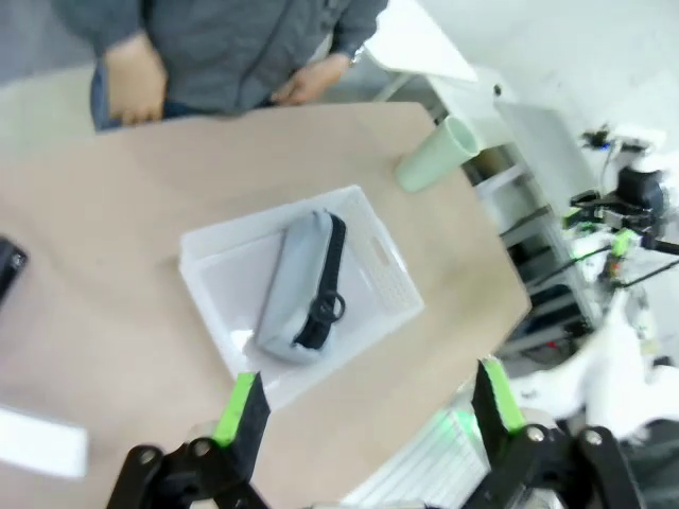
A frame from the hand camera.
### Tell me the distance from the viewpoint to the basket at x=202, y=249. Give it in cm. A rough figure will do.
44 centimetres

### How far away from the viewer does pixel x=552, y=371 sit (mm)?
737 millimetres

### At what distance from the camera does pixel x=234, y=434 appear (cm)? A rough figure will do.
10 centimetres

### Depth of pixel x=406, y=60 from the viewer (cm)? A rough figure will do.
105 centimetres

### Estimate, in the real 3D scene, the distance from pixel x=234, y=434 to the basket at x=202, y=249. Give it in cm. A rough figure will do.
37 centimetres

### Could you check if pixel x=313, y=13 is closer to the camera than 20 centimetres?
No

